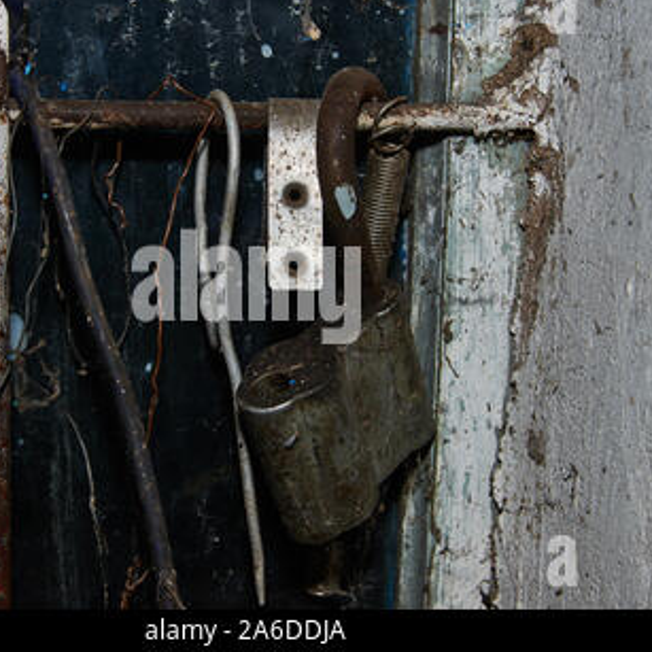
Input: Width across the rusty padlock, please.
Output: That'd be about 4.2 centimeters.
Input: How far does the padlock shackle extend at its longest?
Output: It's 6.0 centimeters long.
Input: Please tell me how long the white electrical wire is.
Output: About 14.6 centimeters.
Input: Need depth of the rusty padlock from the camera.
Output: I'd estimate 31.8 centimeters.
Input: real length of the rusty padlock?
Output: About 12.7 centimeters, I think.
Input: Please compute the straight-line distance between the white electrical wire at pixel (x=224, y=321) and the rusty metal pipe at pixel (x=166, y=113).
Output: They're about 6.0 centimeters apart.
